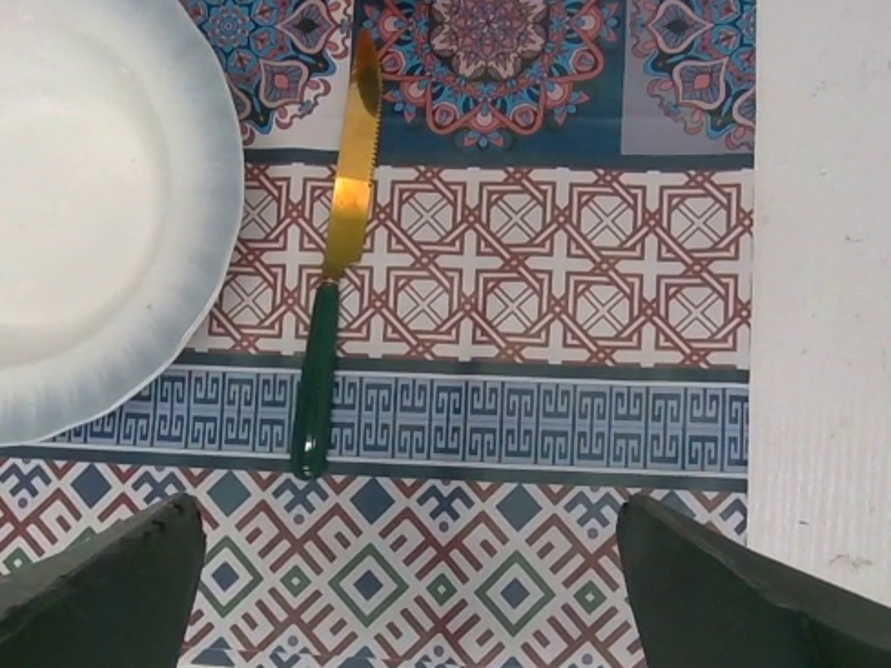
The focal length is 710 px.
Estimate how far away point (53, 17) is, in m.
0.29
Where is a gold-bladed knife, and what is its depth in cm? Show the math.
Location: (361, 131)
Edges: (305, 477), (375, 49)
Size in pixels = sqrt((375 - 305)**2 + (477 - 49)**2) = 434 px
Physical size ~ 18.8 cm
Depth = focal length * physical size / size in pixels = 710 * 18.8 / 434 = 30.8 cm
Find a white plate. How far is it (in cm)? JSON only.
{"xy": [37, 139], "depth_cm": 30.8}
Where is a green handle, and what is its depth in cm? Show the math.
Location: (316, 386)
Edges: (307, 479), (327, 282)
Size in pixels = sqrt((327 - 307)**2 + (479 - 282)**2) = 198 px
Physical size ~ 8.4 cm
Depth = focal length * physical size / size in pixels = 710 * 8.4 / 198 = 30.1 cm
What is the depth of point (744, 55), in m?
0.29
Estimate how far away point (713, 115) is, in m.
0.30
